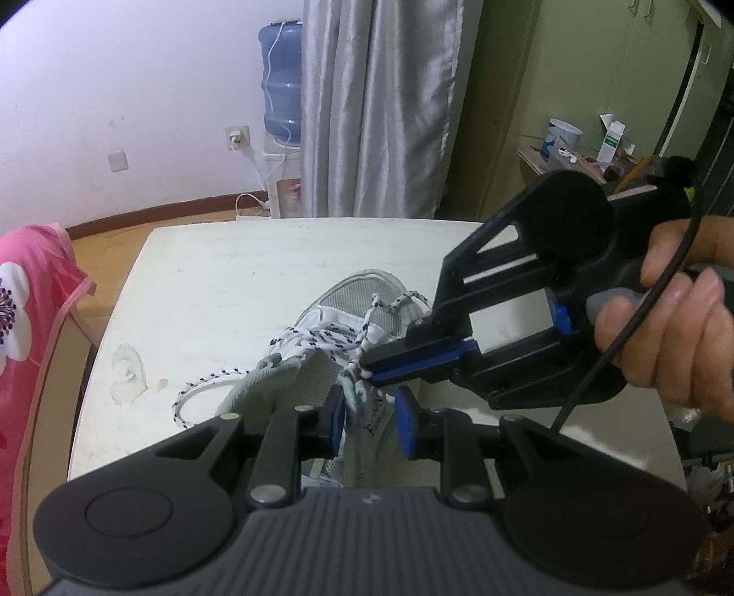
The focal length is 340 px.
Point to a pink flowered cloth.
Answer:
(28, 294)

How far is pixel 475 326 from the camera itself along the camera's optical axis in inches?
12.06

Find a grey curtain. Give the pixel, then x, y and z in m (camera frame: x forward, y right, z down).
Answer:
(376,106), at (0.697, 0.014, -0.481)

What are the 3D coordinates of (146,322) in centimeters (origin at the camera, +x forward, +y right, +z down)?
(27.6, -21.4, 1.1)

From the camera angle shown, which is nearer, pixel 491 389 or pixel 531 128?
pixel 491 389

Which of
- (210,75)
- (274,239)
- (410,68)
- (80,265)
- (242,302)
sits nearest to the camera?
(242,302)

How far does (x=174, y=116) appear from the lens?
944 mm

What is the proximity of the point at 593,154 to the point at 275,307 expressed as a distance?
103.2 cm

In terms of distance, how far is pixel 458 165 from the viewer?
0.958 metres

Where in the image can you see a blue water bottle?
(280,83)

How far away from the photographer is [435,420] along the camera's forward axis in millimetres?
99

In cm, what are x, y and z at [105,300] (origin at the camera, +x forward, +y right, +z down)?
(98.7, -98.2, -4.1)

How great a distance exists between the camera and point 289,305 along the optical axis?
0.304 meters

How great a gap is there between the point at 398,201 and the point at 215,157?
82.0 cm

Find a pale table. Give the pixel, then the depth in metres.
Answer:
[220, 284], 0.312 metres

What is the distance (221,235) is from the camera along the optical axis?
14.09 inches

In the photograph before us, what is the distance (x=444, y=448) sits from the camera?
0.078 meters

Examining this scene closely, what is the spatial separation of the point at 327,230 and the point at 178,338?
7.70 inches

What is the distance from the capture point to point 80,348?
681 millimetres

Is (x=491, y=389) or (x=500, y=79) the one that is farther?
(x=500, y=79)

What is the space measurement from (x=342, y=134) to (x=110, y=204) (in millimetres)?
1143
